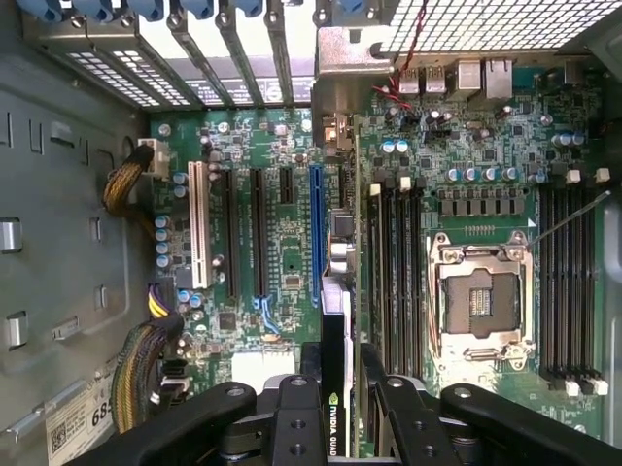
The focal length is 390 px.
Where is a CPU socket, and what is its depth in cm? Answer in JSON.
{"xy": [480, 285], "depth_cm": 27.3}
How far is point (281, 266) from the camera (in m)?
0.272
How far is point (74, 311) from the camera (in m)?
0.190
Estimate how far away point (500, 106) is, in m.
0.257
